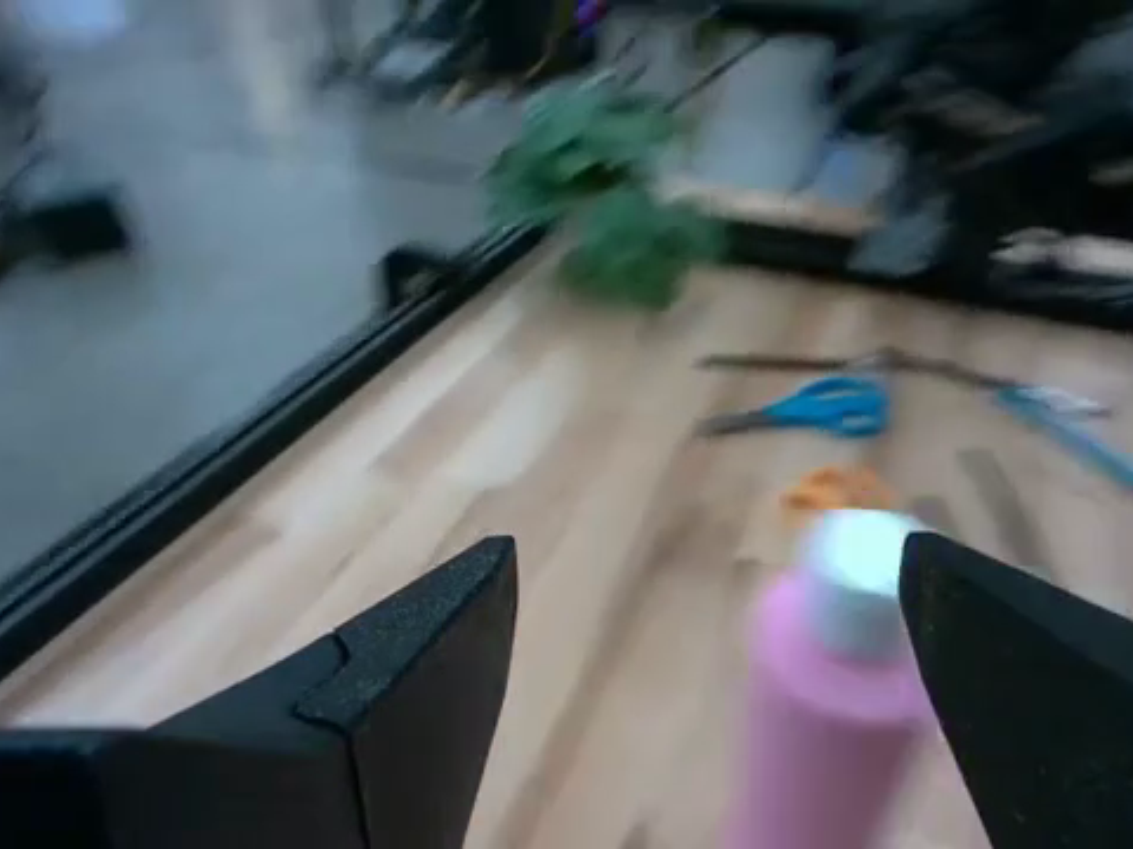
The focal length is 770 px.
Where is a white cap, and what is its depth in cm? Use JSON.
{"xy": [858, 538], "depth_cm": 16.9}
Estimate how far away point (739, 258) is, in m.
0.65
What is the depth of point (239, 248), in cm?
272.5
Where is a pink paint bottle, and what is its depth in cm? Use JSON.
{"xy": [836, 703], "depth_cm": 16.7}
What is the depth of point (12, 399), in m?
1.99
